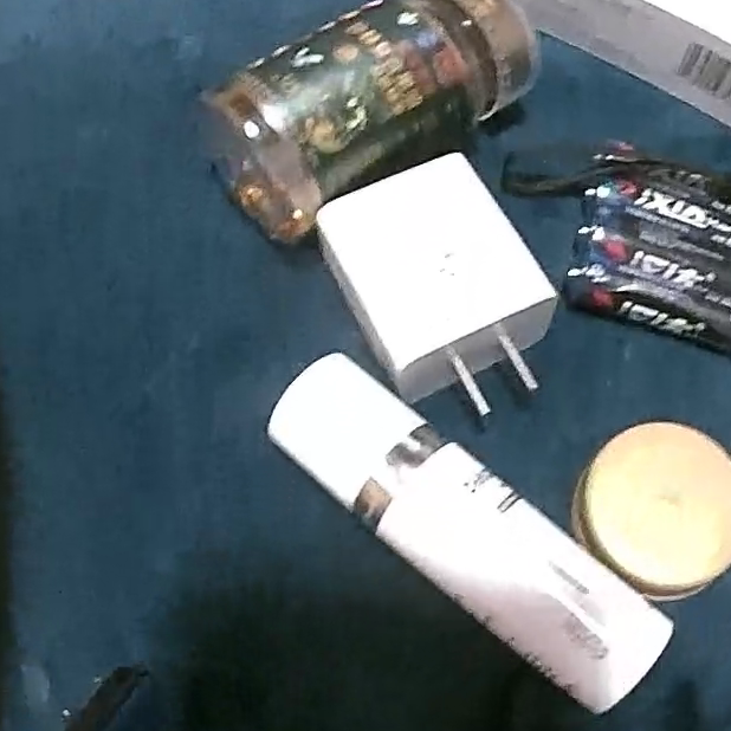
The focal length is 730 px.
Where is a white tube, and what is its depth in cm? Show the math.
Location: (468, 547)
Edge pixels: (290, 383), (642, 677)
Apparent span = sqrt((642 - 290)^2 + (677 - 383)^2) = 459 px
Actual span: about 9.3 cm
Depth = focal length * actual span / apparent span = 730 * 9.3 / 459 = 14.8 cm
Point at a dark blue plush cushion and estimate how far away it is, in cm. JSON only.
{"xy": [143, 77], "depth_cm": 19.8}
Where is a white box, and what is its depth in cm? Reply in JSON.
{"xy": [652, 0], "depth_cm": 18.4}
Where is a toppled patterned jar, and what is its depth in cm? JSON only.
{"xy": [374, 101], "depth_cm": 15.1}
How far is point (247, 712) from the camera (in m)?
0.14
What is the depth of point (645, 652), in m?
0.14
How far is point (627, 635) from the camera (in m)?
0.14
